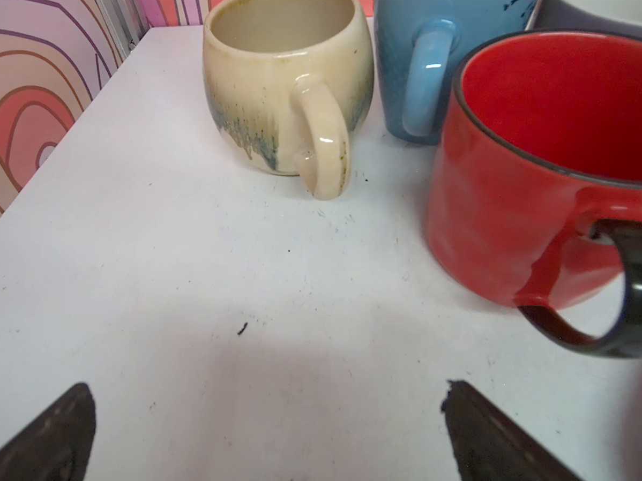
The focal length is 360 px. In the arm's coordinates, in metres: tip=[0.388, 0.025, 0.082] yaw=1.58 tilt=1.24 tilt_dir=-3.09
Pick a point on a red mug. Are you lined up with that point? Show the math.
Red mug: pixel (600, 134)
Spot straight below the gripper: (287, 467)
Gap right in the image: about 0.151 m
Gap up in the image: about 0.103 m
Image right, in the arm's axes = (cos(yaw), sin(yaw)) = (cos(1.58), sin(1.58)) = (-0.009, 1.000)
Image up, in the arm's axes = (-sin(yaw), cos(yaw)) = (-1.000, -0.009)
Move = gap right * image right + gap up * image up = 0.151 * (-0.009, 1.000) + 0.103 * (-1.000, -0.009) = (-0.104, 0.150) m
Target = tip + move = (0.388, 0.025) + (-0.104, 0.150) = (0.284, 0.175) m
Distance to move = sqrt((-0.104)^2 + 0.150^2) = 0.183 m
Lined up (within 0.02 m)? 0.183 >= 0.02, so no
